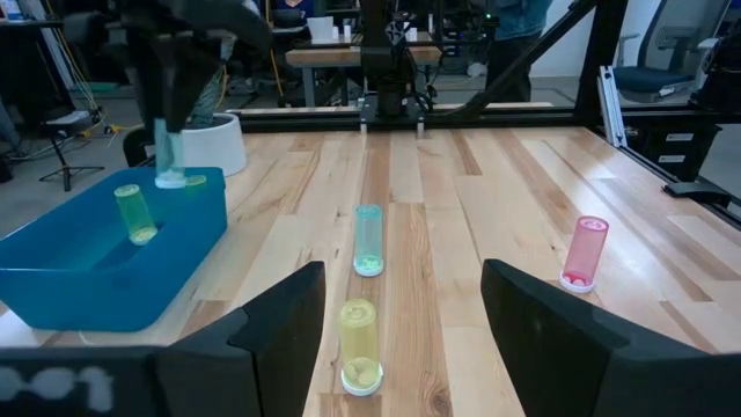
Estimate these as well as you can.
Operator: To line the hand up with the pale yellow bottle at 360,346, how far left or right, and how far up or down, in centimetres? Use a full sentence.
Robot: In the plane perpendicular to the gripper's axis, the tool must move to align with the pale yellow bottle at 360,346 by 1.8 cm to the left and 9.8 cm down.
Operator: Work out how far the pale yellow bottle at 360,346 is from the camera's viewpoint. (Unit: centimetres) Use a full sentence.
Robot: Along the camera's viewing axis, the pale yellow bottle at 360,346 is 22.6 cm out.
